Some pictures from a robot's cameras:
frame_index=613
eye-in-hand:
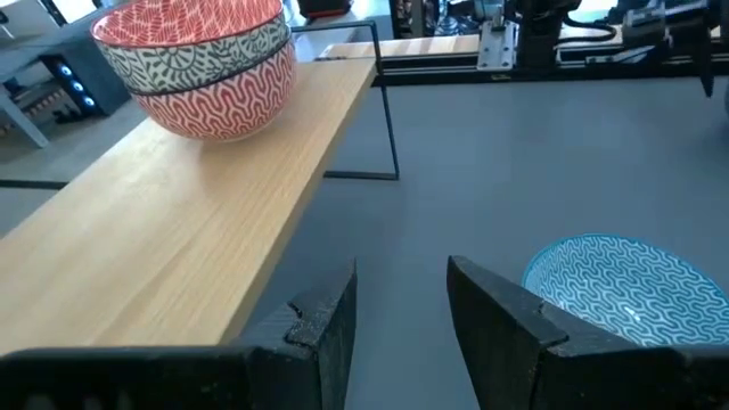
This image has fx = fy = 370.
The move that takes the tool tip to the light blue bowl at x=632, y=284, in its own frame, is 18.1 centimetres right, 8.6 centimetres down and 13.3 centimetres forward.
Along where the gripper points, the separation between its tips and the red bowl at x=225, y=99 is 13.9 centimetres.
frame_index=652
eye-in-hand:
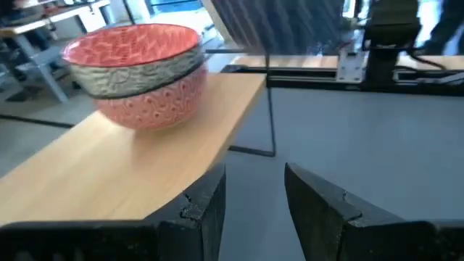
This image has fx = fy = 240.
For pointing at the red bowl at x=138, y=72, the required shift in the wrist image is up.
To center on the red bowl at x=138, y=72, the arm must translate left.
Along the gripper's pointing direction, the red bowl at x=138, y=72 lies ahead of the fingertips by 8.4 centimetres.
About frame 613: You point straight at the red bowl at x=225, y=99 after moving 9.9 centimetres left and 4.1 centimetres up.
